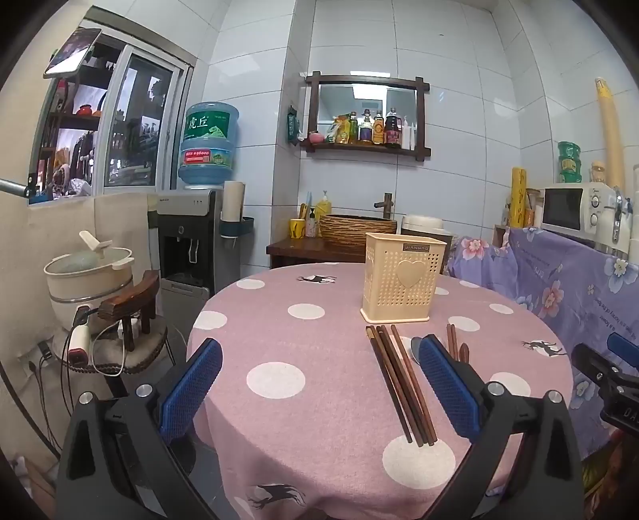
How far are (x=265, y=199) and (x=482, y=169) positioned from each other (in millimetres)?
1304

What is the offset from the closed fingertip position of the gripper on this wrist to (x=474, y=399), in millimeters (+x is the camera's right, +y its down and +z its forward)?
(51, 8, -71)

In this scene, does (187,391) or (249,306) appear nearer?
(187,391)

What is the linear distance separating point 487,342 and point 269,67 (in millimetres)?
1410

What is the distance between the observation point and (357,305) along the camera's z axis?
19.77 inches

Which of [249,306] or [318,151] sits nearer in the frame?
[249,306]

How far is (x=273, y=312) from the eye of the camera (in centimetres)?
44.7

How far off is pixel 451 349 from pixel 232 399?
0.319 m

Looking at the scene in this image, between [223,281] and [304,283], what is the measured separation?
599 mm

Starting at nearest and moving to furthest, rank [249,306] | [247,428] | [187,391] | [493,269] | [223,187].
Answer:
1. [187,391]
2. [247,428]
3. [249,306]
4. [493,269]
5. [223,187]

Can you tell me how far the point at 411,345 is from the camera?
358mm

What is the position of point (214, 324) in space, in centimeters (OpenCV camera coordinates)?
(-17.9, 9.5, 38.1)

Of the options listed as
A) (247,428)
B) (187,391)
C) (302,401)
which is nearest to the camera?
(187,391)

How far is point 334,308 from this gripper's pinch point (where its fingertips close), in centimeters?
35.9

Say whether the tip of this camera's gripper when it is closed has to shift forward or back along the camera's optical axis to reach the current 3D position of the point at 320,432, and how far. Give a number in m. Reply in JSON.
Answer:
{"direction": "forward", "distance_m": 0.065}

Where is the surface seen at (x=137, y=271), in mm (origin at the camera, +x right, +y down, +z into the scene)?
(-801, 16, 857)

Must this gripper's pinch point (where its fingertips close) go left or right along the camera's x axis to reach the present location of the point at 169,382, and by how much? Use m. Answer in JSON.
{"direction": "left", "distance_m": 0.053}

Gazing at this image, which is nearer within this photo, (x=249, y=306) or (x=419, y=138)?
(x=249, y=306)

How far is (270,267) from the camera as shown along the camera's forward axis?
118.0cm

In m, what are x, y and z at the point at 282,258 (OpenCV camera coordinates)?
(-0.181, -0.048, 1.159)

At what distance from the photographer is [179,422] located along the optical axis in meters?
0.060

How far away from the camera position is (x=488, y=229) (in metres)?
1.277

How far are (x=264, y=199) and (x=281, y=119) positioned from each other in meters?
0.418

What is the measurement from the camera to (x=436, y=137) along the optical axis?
1213 mm

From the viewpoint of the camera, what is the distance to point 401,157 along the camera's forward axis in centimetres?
129.3

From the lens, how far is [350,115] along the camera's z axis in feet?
3.983

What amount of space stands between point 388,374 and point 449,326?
0.646 ft
